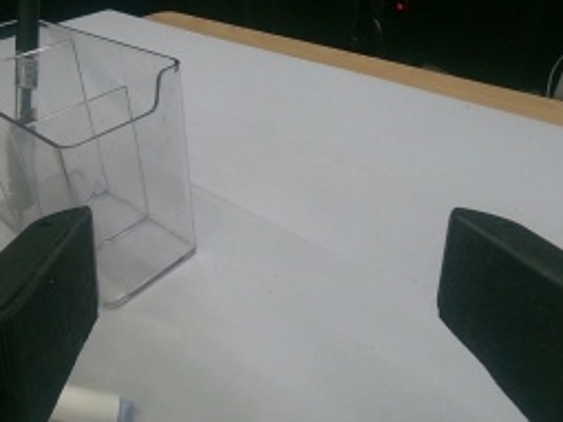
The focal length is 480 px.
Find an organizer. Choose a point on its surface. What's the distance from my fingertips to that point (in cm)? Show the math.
Where the fingertips would meet: at (254, 233), depth: about 11.2 cm
Organizer: at (91, 153), depth: about 17.8 cm
Ahead = object depth - fingertip depth = 17.8 - 11.2 = 6.6 cm
Right of the fingertips: about -5.5 cm
Down from the fingertips: about -2.6 cm
Straight-line distance = sqrt(ahead^2 + right^2 + down^2) = sqrt(6.6^2 + (-5.5)^2 + (-2.6)^2) = 9.0 cm
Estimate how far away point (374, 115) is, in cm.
37.7
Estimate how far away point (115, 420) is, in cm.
16.8
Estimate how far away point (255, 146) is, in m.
0.34
